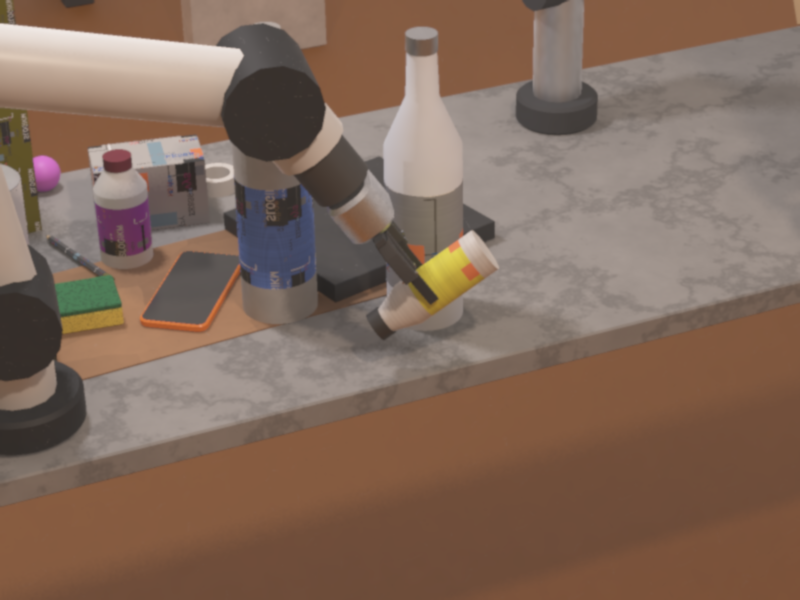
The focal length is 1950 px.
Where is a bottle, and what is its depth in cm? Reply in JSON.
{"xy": [425, 167], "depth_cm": 184.1}
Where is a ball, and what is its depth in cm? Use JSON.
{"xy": [46, 173], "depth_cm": 218.1}
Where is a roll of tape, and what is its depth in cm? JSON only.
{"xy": [219, 180], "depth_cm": 218.0}
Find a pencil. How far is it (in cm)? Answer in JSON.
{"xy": [77, 256], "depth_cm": 205.6}
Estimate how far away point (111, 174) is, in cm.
200.5
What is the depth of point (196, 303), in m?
1.967
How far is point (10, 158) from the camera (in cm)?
206.9
